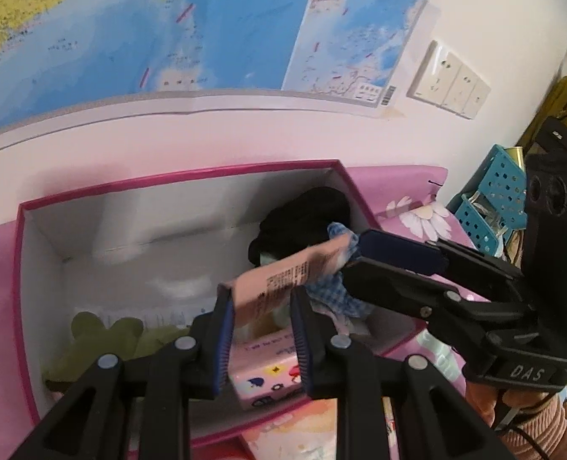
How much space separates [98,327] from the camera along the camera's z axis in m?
0.139

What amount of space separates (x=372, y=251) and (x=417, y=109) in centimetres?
27.3

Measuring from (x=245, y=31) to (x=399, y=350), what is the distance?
0.343 metres

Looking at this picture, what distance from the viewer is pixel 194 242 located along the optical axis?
9.89 inches

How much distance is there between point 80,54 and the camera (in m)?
0.099

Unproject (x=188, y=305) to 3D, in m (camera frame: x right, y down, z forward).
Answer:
(-0.085, 0.069, 0.216)

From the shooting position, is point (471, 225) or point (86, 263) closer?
point (86, 263)

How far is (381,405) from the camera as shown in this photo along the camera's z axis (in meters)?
0.053

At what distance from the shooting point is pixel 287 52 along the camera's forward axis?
0.176m

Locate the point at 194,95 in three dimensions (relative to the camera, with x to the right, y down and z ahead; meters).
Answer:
(-0.067, -0.105, 0.174)

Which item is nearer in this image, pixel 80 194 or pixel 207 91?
pixel 80 194

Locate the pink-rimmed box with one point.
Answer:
(22, 259)

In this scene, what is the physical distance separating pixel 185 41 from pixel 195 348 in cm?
18.3

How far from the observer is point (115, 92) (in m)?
0.138

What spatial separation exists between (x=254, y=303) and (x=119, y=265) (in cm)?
16.9

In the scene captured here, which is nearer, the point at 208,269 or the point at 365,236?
the point at 365,236

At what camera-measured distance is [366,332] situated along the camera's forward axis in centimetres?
20.4

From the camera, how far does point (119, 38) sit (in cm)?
10.7
